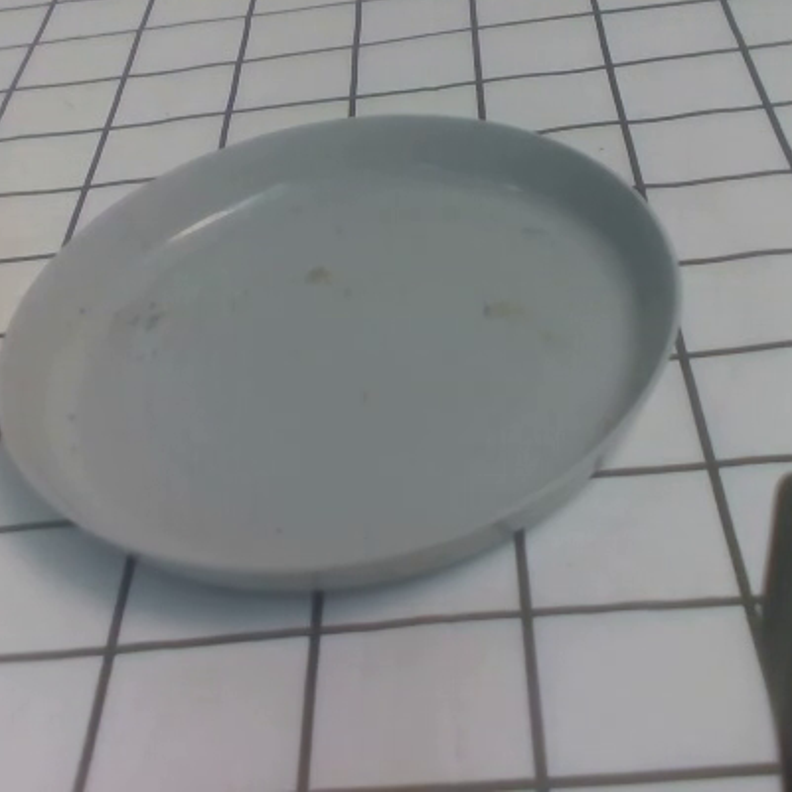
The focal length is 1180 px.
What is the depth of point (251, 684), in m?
0.263
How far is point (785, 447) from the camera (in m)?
0.297
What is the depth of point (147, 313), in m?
0.361
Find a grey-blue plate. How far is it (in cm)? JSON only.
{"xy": [332, 366], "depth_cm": 33.4}
